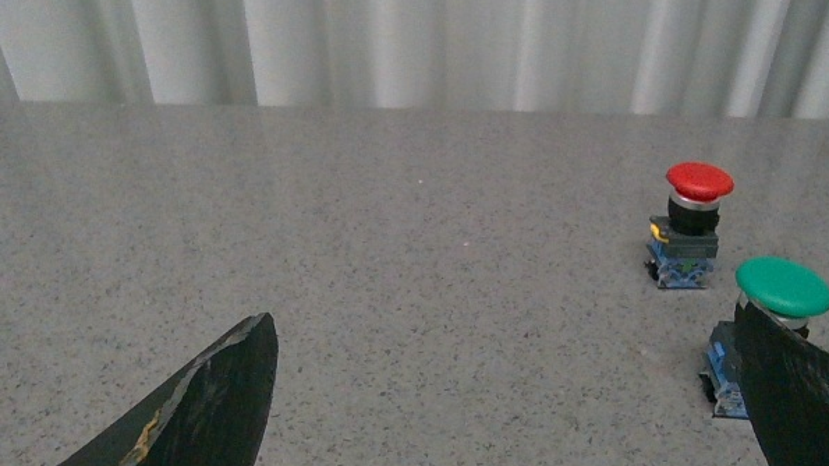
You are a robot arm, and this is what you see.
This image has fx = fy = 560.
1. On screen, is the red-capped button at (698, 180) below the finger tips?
No
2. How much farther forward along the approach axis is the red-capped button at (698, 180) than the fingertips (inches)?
8.5 in
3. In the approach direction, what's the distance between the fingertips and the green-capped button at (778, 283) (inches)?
4.5 in
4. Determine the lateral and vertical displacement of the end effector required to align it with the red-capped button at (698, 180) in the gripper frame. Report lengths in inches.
Right by 5.6 in, down by 3.3 in
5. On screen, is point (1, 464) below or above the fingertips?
Below
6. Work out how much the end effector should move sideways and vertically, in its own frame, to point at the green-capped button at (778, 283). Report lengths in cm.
Right by 13.6 cm, down by 8.3 cm
